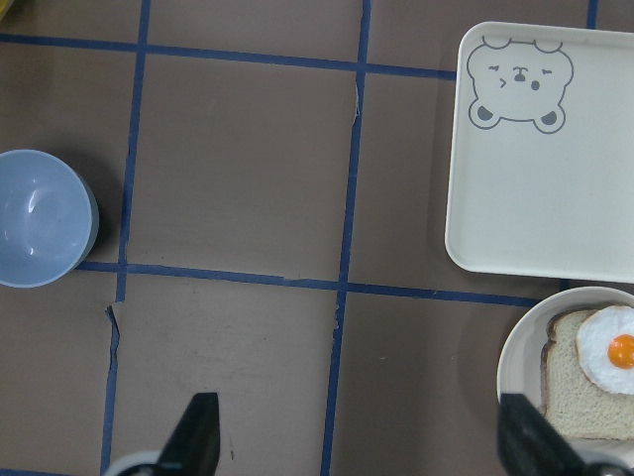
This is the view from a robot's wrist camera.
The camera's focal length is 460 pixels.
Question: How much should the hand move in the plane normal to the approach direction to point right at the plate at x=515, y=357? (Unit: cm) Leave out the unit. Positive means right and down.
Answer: 19.7, 10.3

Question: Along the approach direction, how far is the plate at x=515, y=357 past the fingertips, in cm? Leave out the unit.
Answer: 32.1

